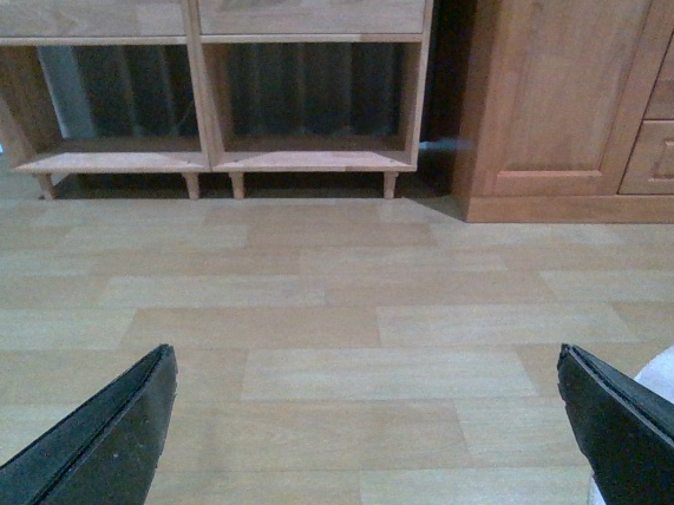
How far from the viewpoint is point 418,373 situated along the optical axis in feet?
2.71

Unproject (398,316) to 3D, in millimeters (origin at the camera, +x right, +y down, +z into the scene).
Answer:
(124, 131, 959)

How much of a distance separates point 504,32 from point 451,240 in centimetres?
49.9

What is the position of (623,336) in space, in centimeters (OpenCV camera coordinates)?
(55.8, 16.5, 91.9)

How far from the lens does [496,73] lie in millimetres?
1121

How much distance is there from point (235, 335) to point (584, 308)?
722 mm

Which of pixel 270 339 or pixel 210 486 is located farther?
pixel 270 339

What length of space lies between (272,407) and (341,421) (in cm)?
11.5

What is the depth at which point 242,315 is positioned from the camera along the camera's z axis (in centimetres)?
94.7

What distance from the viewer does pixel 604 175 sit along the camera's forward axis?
4.135 ft

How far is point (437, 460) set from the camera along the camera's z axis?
0.68 metres

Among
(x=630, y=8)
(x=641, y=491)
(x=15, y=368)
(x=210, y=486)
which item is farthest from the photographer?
(x=630, y=8)

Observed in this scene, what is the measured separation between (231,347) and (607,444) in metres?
0.83

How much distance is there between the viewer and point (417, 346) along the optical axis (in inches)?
34.90

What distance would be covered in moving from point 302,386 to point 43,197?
3.558 feet

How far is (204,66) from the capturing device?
1222 millimetres

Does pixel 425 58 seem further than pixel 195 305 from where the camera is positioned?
Yes

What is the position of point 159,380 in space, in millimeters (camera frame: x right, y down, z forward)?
(-34, 25, 90)

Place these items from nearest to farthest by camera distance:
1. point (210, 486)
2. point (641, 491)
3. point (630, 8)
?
point (641, 491), point (210, 486), point (630, 8)

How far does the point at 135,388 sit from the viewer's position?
3.22 inches

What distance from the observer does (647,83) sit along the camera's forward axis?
1139 millimetres

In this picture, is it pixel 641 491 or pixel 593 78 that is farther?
pixel 593 78

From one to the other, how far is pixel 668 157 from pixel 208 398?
1.27 metres
